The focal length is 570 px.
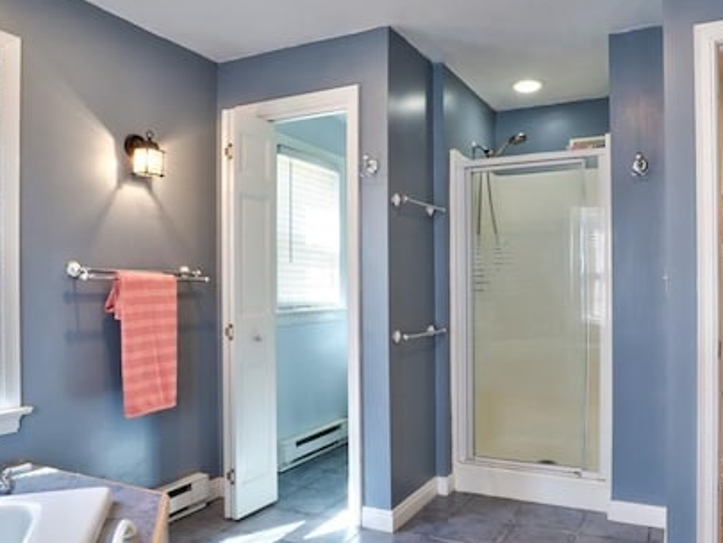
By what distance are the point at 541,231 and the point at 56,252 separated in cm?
245

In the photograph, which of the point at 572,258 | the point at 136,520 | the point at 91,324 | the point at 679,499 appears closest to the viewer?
the point at 136,520

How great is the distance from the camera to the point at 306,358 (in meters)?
4.11

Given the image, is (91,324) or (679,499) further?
(91,324)

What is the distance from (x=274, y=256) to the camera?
10.9 feet

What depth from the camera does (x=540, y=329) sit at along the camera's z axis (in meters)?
3.29

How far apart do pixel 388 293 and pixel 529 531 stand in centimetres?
135

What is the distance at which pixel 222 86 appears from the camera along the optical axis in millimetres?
3292

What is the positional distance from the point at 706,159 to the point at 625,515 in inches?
71.0

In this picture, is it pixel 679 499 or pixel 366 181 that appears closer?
pixel 679 499

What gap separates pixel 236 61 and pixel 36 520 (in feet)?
8.18

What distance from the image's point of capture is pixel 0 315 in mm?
2240

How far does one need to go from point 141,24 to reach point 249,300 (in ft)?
4.70

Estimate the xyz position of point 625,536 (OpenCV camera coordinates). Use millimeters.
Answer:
(1268, 1271, 2609)

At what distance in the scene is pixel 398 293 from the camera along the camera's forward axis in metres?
2.90

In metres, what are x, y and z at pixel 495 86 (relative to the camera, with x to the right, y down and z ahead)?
(0.89, -1.21, 3.71)

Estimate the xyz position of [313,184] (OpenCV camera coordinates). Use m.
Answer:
(-0.34, -0.64, 4.27)

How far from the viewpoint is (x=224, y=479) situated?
3134mm

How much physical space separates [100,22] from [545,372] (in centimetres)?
288

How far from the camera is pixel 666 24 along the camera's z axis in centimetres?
220

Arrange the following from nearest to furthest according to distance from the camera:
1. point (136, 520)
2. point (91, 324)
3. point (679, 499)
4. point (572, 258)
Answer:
point (136, 520)
point (679, 499)
point (91, 324)
point (572, 258)

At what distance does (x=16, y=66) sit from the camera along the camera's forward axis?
232cm
